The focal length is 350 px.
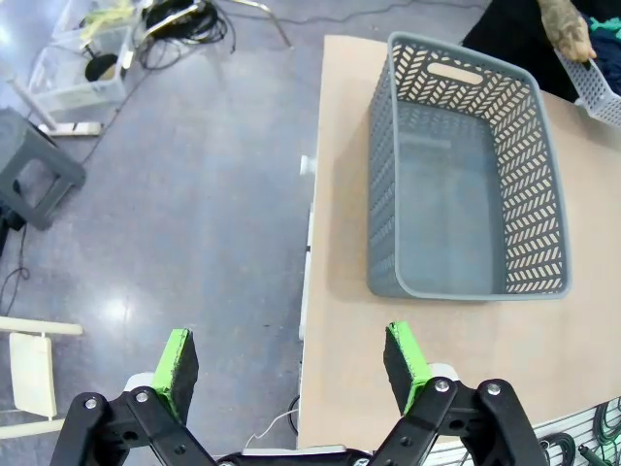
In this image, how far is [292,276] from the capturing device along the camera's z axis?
1.285 m

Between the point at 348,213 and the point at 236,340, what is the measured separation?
0.924 meters

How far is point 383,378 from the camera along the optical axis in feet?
1.278

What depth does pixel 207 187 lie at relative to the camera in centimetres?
132.6

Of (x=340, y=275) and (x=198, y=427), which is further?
(x=198, y=427)

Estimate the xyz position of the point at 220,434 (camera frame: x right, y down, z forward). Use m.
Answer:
(-0.327, 0.724, 1.110)

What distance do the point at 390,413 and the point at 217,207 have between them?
1.085 metres

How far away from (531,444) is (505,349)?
421 millimetres

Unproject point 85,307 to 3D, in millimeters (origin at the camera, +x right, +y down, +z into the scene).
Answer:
(-880, 281, 1162)

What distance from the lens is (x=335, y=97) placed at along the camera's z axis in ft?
1.559

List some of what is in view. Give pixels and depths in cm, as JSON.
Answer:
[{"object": "tan wooden table", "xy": [341, 214], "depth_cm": 43.3}]

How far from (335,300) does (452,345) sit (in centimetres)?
16.4

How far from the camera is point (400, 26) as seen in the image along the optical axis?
5.535 ft

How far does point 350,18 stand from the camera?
1643mm

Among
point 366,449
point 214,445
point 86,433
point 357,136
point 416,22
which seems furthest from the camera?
point 416,22

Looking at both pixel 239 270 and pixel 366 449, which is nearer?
pixel 366 449

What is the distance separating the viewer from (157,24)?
4.563ft

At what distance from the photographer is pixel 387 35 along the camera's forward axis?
1.650m
